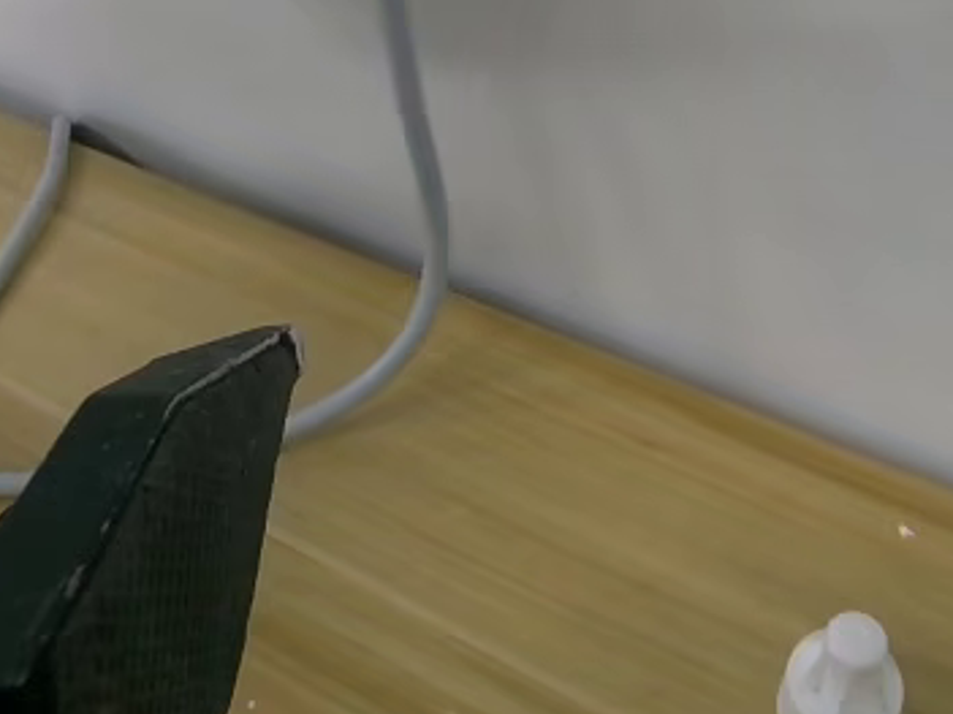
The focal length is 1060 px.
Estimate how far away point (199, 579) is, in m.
0.076
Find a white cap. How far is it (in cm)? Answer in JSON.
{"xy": [840, 699], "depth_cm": 22.3}
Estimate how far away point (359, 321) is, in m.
0.338
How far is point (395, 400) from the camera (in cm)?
31.3
